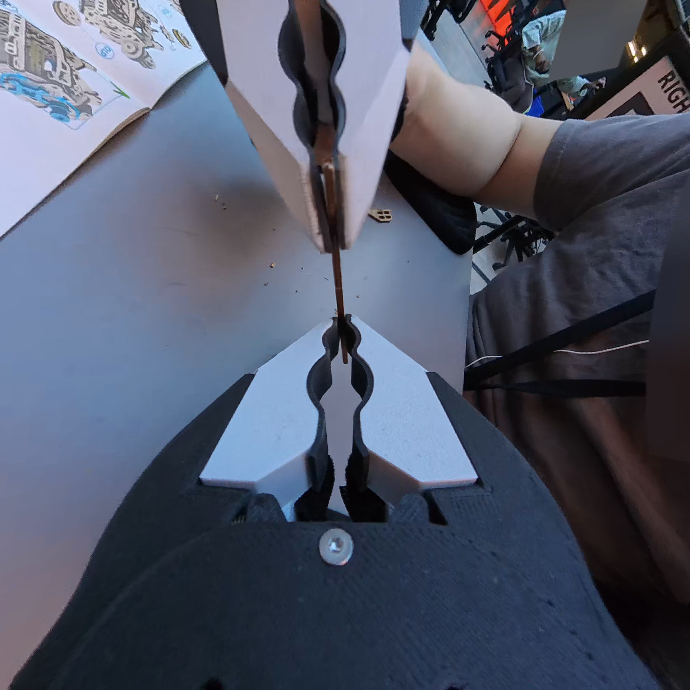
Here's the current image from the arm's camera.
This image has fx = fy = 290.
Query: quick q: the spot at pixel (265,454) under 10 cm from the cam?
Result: yes
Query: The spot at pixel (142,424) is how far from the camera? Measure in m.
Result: approximately 0.13 m
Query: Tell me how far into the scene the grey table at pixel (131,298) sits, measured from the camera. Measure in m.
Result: approximately 0.14 m
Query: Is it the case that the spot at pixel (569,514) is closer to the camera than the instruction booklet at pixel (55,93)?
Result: no
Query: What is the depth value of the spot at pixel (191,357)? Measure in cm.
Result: approximately 15 cm
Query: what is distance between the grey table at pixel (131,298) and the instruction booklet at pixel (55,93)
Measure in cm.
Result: approximately 10 cm
